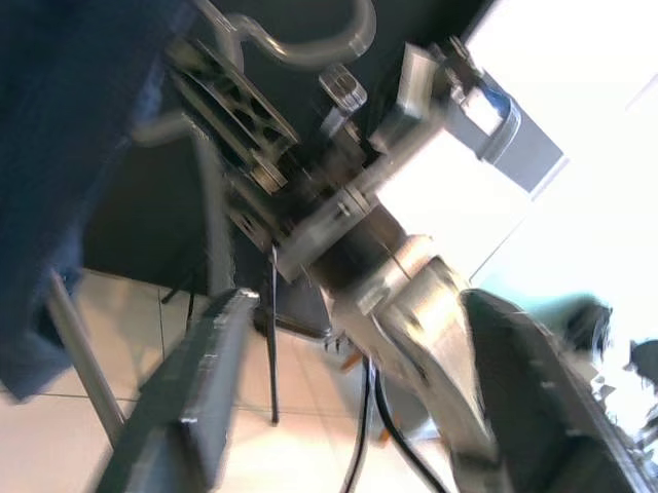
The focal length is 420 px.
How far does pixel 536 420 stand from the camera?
74 millimetres

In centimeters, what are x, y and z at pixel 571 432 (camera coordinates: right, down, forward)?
(3.8, 3.0, 6.6)

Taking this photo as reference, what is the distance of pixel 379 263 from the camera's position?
0.496 ft

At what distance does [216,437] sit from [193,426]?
1.1cm

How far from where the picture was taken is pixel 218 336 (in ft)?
0.27

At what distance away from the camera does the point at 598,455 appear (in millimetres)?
63

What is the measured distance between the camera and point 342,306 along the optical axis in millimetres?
152

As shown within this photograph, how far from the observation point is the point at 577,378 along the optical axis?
0.245 feet

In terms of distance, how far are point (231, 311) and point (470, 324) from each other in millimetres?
60

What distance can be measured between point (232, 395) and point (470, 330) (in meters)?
0.06

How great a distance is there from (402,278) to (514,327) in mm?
67

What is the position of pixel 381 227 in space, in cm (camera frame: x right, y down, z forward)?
(1.8, -0.7, 15.2)

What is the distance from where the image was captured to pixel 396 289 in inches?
5.86

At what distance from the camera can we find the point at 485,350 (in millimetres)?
96

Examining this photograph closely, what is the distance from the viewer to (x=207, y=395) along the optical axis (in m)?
0.07

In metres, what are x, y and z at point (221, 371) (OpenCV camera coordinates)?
(-0.021, 0.023, 0.078)

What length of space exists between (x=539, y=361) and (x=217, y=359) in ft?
0.20

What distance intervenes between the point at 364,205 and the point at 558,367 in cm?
8.5
